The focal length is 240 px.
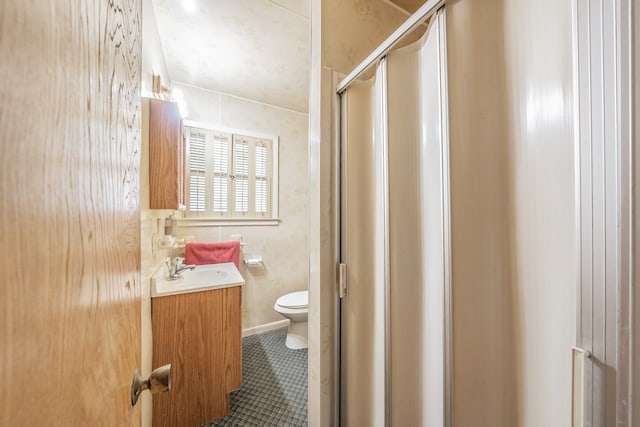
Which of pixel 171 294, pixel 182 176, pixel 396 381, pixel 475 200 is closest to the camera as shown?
pixel 475 200

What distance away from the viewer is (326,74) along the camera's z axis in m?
1.04

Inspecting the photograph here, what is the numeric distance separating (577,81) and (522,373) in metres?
0.60

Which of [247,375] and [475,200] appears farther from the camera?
[247,375]

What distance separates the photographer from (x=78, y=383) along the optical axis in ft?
0.99

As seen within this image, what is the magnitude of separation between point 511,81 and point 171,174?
1525mm

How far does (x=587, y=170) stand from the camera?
1.31 ft

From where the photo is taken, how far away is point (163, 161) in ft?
4.39

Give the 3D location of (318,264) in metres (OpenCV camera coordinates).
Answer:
(-0.01, 0.22, 1.02)

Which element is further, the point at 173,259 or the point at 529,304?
the point at 173,259

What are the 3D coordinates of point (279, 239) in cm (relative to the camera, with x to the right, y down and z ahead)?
(-45, 29, 266)

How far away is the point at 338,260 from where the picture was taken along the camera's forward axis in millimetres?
1048

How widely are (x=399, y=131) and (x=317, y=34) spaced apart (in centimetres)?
62

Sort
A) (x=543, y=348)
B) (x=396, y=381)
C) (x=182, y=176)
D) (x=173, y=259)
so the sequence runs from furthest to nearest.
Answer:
(x=173, y=259) > (x=182, y=176) > (x=396, y=381) > (x=543, y=348)

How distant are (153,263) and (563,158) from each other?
189 centimetres

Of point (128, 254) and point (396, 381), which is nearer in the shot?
point (128, 254)

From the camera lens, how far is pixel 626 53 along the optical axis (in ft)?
1.18

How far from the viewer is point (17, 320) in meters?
0.21

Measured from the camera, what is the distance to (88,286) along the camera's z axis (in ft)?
1.07

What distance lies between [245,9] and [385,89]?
1118 mm

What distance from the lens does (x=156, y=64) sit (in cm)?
147

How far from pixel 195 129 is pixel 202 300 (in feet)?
5.31

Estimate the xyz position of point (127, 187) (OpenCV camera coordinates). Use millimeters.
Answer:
(-406, -55, 503)
